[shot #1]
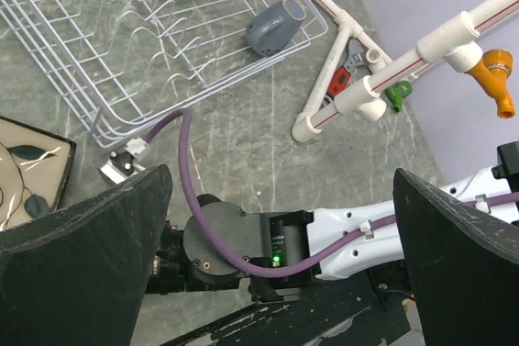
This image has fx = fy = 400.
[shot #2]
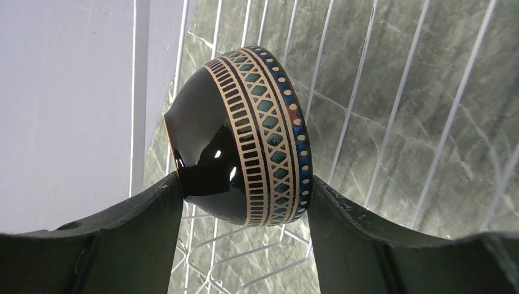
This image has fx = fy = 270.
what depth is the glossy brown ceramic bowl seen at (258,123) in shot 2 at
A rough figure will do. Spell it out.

one hundred fifteen millimetres

